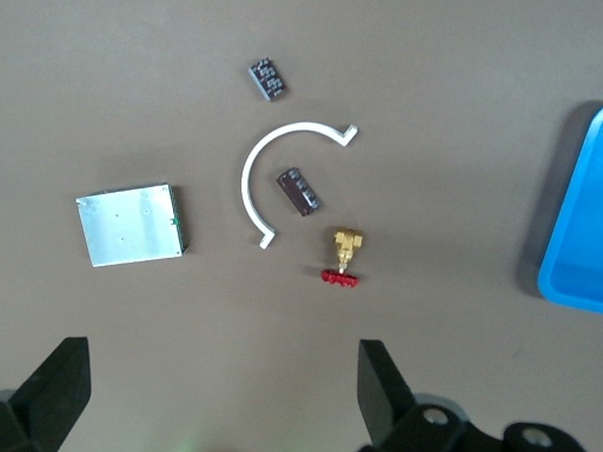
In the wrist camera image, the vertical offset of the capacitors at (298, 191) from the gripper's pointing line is 2.6 cm up.
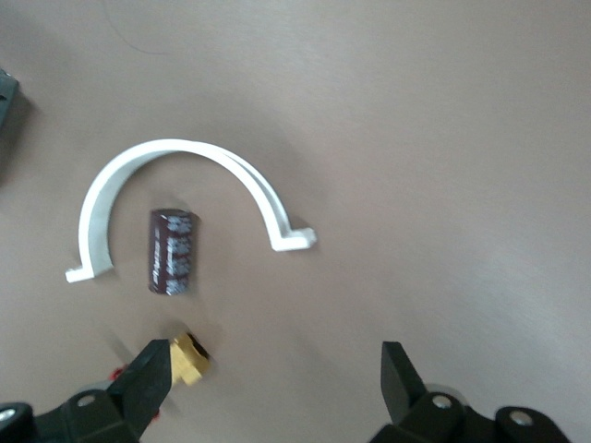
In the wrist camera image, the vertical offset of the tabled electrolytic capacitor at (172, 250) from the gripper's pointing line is 3.5 cm up.
